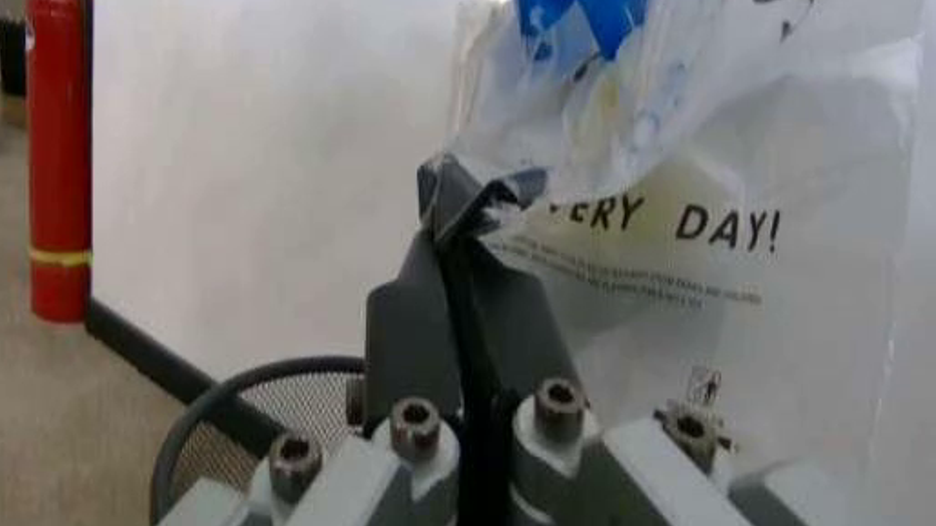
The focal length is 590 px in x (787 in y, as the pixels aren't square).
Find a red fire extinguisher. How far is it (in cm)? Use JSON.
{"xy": [55, 26], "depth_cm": 92.0}
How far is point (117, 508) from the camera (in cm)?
66.7
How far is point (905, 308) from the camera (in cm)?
40.1
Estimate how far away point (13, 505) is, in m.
0.648
